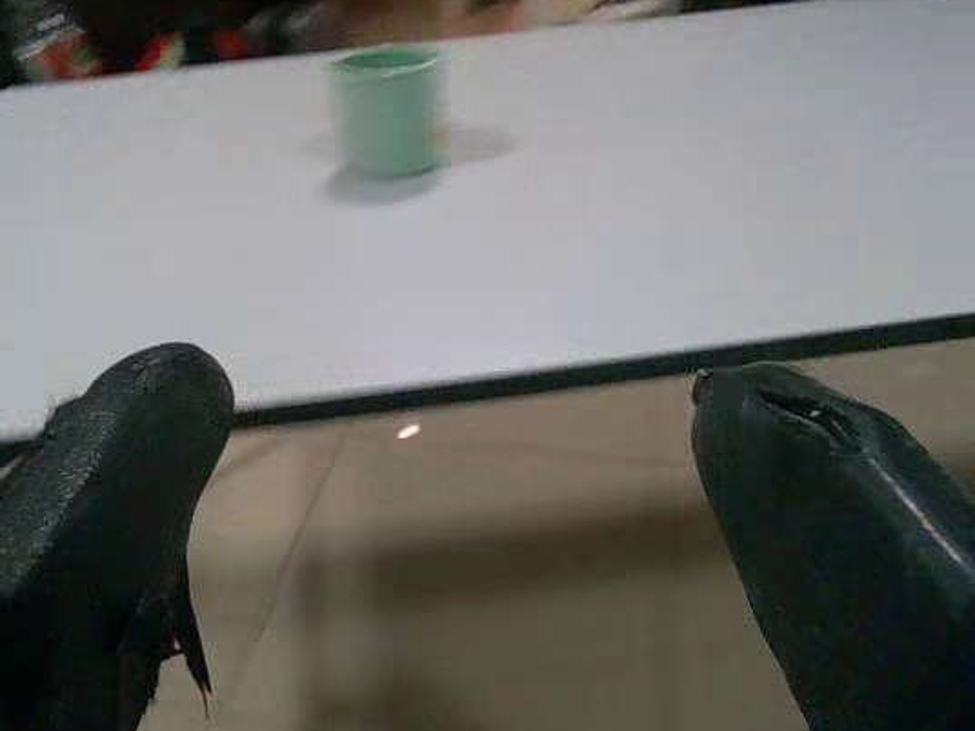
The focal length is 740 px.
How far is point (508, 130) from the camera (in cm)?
55.0
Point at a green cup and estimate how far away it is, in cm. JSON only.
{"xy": [390, 84], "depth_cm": 46.0}
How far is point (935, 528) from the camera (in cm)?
6.4
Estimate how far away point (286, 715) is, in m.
0.824
